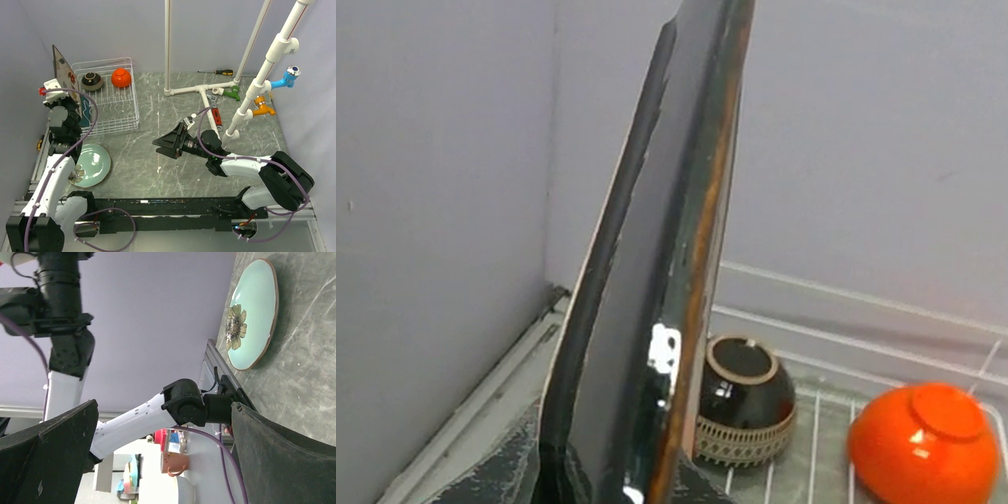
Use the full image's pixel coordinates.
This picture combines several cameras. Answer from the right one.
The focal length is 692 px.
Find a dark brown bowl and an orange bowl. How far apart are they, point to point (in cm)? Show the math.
Dark brown bowl: pixel (744, 401), depth ≈ 48.9 cm
Orange bowl: pixel (923, 452), depth ≈ 47.8 cm
Offset across the image ≈ 12.9 cm
Depth offset = 48.9 - 47.8 = 1.1 cm
Distance = sqrt(offset across the image^2 + depth offset^2) = sqrt(12.9^2 + 1.1^2) = 12.9 cm
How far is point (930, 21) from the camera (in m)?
0.43
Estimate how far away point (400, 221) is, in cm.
44.4
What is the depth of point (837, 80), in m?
0.48
